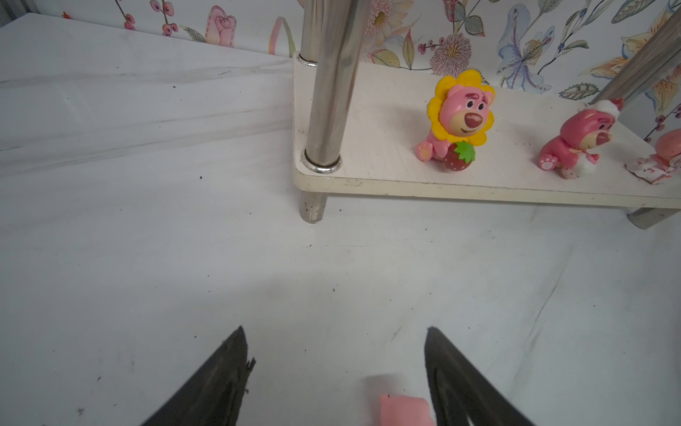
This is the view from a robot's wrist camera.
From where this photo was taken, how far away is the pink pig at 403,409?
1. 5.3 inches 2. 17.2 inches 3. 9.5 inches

1

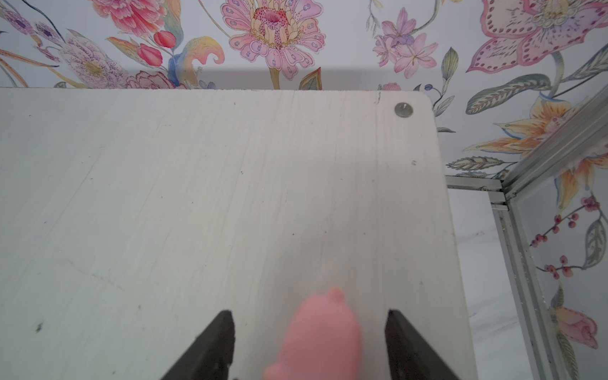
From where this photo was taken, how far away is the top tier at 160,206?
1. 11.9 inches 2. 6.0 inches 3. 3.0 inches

2

